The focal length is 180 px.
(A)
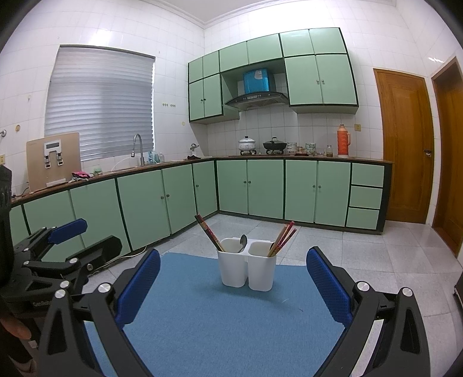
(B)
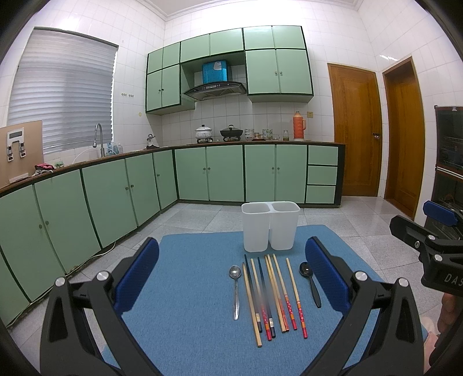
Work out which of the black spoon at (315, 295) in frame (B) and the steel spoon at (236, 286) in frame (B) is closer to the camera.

the black spoon

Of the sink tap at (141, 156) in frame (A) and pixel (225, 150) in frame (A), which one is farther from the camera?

pixel (225, 150) in frame (A)

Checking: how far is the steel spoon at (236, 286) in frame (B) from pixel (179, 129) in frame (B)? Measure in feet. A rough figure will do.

9 feet

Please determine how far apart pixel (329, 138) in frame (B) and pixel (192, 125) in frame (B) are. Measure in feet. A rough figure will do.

7 feet

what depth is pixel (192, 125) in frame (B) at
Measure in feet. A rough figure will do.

9 feet

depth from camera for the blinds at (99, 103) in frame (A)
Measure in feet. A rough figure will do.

5 feet

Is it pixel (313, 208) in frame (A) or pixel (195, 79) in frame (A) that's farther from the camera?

pixel (195, 79) in frame (A)

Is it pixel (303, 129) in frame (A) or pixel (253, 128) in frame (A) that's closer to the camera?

pixel (303, 129) in frame (A)

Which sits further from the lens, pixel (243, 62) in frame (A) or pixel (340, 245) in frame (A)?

pixel (243, 62) in frame (A)

